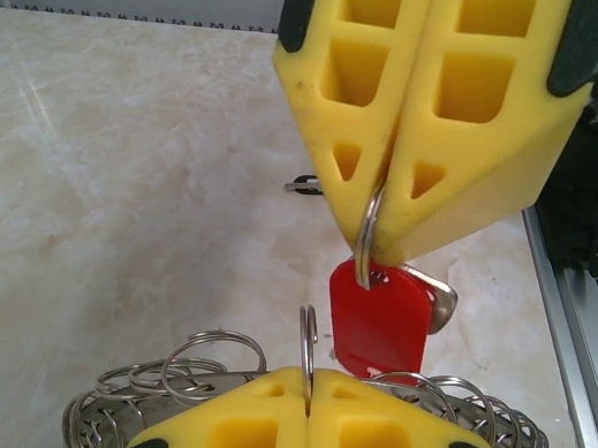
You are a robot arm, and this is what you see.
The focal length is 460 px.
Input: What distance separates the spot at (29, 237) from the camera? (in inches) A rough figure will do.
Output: About 13 in
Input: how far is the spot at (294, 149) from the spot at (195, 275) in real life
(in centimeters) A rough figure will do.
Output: About 16 cm
